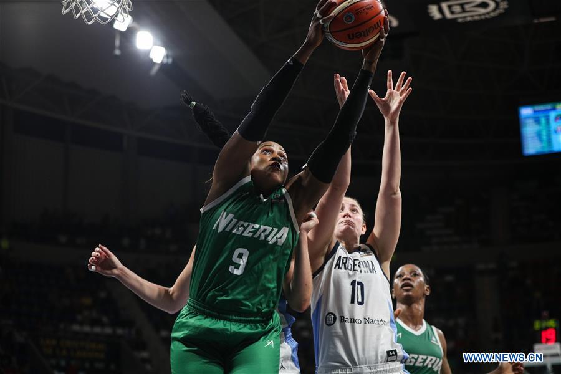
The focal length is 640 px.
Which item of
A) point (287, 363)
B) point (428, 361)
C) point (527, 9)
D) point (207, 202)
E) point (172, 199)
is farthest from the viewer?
point (172, 199)

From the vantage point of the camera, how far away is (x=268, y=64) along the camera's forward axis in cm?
1703

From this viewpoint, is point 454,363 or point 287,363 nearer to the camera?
point 287,363

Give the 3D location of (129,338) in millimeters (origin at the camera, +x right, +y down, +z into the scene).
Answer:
(-3714, 3745, 15898)

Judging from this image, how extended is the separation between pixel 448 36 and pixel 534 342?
838 cm

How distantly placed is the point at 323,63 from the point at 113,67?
17.8ft

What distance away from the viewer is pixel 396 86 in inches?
161

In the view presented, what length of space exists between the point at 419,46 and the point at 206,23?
7213 mm

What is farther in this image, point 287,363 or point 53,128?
point 53,128

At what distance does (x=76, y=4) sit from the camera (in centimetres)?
568

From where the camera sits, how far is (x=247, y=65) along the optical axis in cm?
1466

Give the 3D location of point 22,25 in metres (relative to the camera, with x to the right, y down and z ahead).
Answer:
(-5.40, -3.38, 13.46)

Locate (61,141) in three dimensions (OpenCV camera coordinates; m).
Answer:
(-6.56, -1.35, 19.30)

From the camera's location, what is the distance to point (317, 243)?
3881 millimetres

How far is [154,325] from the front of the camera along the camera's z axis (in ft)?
56.7

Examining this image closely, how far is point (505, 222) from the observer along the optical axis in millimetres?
21453

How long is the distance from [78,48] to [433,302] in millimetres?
12717

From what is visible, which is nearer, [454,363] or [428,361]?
[428,361]

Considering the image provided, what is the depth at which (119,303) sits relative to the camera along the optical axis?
17.5m

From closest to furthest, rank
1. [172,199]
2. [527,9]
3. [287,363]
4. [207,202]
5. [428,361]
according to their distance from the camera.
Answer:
[207,202]
[287,363]
[428,361]
[527,9]
[172,199]

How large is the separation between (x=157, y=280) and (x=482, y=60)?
11317 mm

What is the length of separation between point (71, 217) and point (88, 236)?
864mm

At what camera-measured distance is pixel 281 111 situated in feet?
65.7
